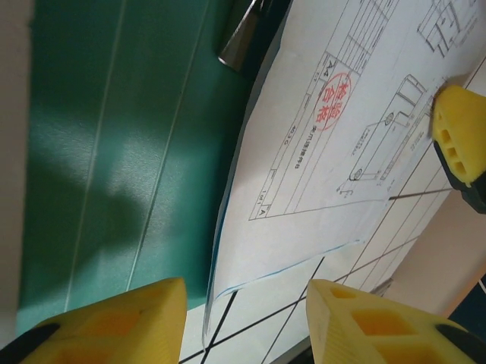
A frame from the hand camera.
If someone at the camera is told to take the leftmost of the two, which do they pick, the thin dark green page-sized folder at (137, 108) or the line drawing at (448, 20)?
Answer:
the thin dark green page-sized folder
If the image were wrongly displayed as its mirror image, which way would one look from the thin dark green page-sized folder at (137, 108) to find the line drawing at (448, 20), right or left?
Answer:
left
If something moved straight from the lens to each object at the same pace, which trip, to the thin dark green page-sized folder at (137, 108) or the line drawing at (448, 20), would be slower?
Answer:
the line drawing
